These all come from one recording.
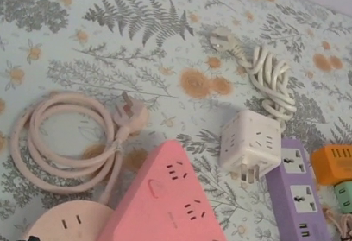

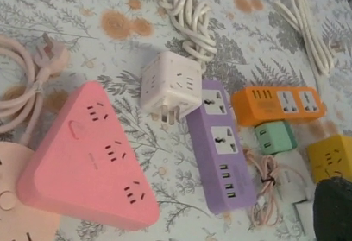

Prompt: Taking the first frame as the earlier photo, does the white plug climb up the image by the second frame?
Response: Yes.

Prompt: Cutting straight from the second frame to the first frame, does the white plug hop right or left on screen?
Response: Right.

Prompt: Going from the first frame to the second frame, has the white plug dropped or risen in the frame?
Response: Risen.

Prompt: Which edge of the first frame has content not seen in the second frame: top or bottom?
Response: Top.

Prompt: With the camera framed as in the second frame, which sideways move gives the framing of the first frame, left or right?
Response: Left.

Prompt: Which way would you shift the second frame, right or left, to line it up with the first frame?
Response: Right.

